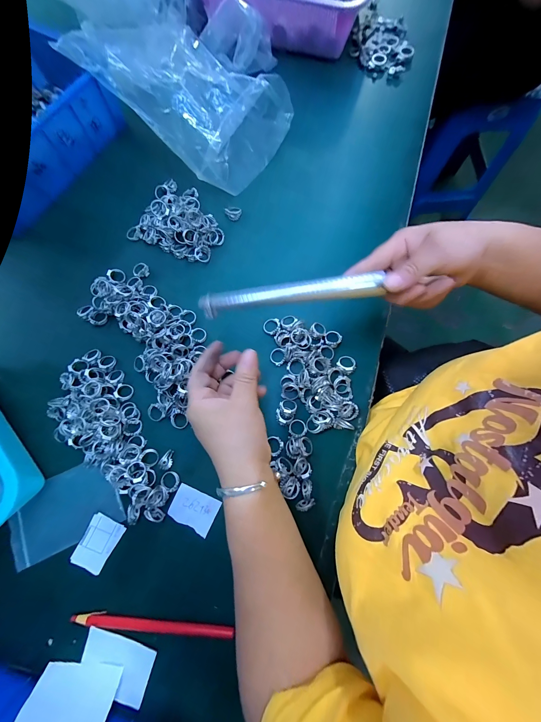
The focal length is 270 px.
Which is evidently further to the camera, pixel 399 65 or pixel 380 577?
pixel 399 65

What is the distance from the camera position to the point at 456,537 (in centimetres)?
15.1

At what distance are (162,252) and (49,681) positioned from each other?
49.3 centimetres

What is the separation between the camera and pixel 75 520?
30.2 cm

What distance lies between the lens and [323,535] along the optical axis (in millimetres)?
297

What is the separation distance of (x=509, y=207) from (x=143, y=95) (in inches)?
59.97

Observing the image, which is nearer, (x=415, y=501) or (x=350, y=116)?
(x=415, y=501)

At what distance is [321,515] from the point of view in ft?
0.992

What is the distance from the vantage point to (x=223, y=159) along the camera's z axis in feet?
1.425

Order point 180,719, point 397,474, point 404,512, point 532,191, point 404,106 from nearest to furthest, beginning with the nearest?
point 404,512 → point 397,474 → point 180,719 → point 404,106 → point 532,191

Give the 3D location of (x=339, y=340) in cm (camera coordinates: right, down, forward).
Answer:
(9.0, -2.6, 34.6)

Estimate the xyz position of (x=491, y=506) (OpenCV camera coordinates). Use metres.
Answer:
(0.120, 0.079, 0.145)

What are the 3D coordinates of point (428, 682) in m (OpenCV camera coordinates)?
(0.065, 0.132, 0.110)

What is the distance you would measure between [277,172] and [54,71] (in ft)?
1.474

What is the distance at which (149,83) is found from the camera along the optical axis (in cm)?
37.7

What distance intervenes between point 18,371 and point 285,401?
355 millimetres

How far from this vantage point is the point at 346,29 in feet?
1.431

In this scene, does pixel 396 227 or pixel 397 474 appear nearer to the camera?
pixel 397 474

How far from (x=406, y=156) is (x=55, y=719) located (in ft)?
2.557

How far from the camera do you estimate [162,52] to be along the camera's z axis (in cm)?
38.4

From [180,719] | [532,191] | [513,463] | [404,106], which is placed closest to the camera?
[513,463]

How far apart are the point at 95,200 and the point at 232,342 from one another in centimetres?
33.0

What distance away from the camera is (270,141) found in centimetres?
43.8
